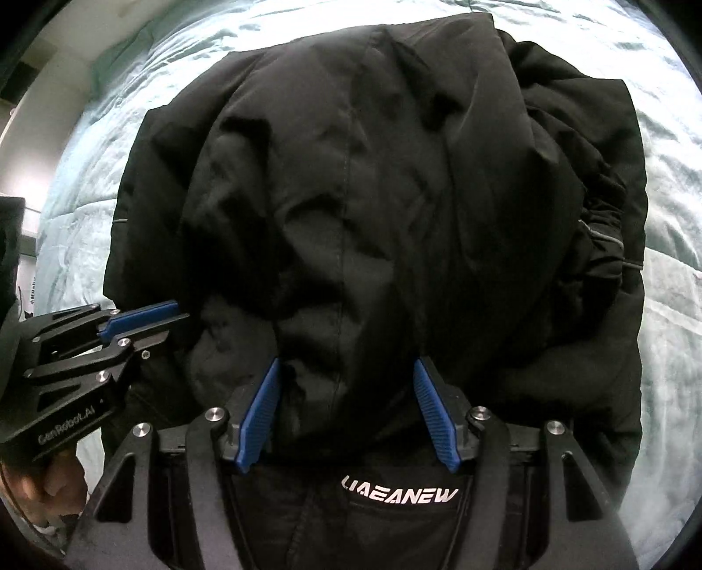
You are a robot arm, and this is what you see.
[request] How far does the camera sit from the surface at (347,359)? Answer in a sentence.
[reply] The estimated depth of the surface at (347,359) from the camera is 9.2cm.
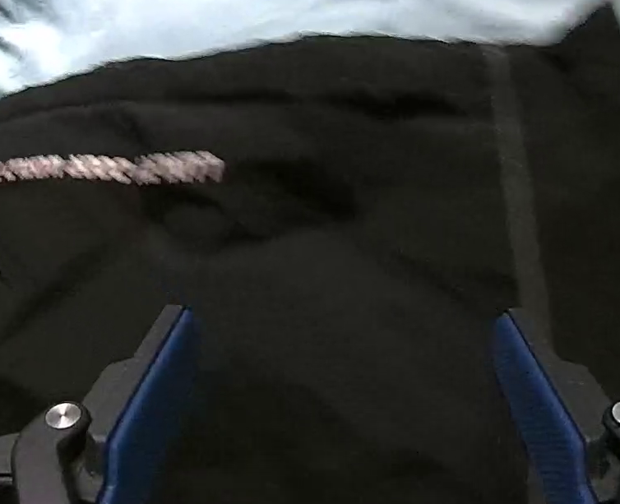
[request] How far does the camera sit from the surface at (82,252)? Answer in a sentence.
[reply] The estimated depth of the surface at (82,252) from the camera is 19.3cm.
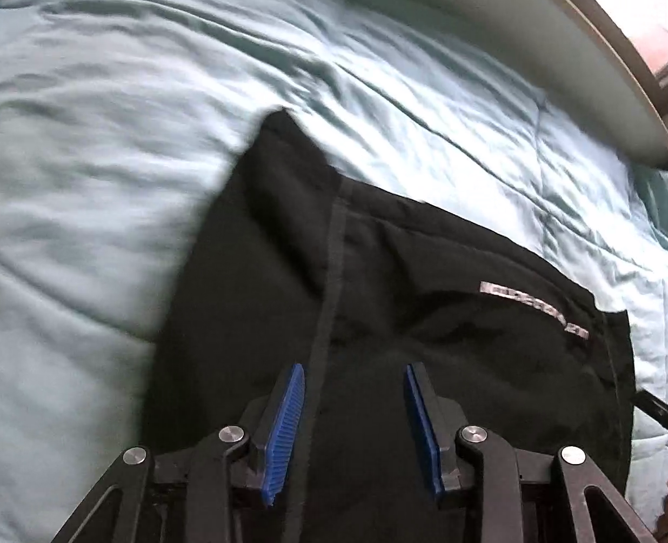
[request] How far does the camera sit from the surface at (416,390)? Answer in a sentence.
[reply] The estimated depth of the surface at (416,390) from the camera is 9.6cm.
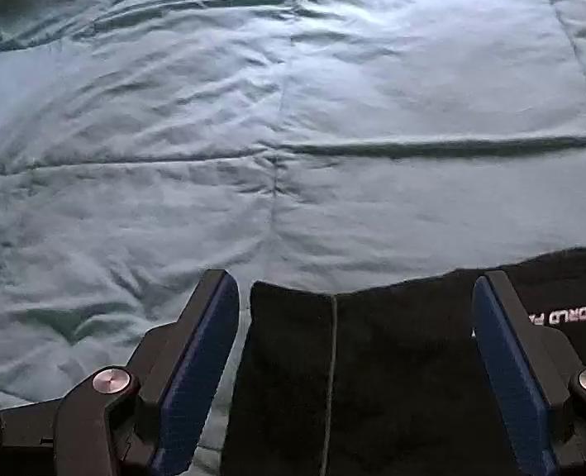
[request] How far does the camera sit from the surface at (125,313)? Answer in a sentence.
[reply] The estimated depth of the surface at (125,313) from the camera is 52.7cm.
